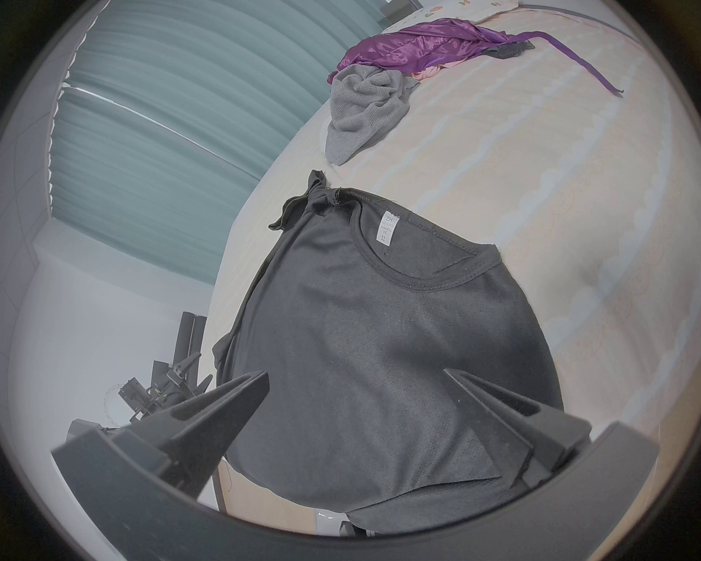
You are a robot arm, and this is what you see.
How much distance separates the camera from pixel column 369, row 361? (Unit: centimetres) That's 15.6 centimetres.
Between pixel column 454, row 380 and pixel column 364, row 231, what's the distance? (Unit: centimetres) My estimate is 17.6 centimetres.
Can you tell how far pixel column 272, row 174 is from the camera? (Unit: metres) Roughly 0.850 metres.
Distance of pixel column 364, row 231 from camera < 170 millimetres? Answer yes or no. no
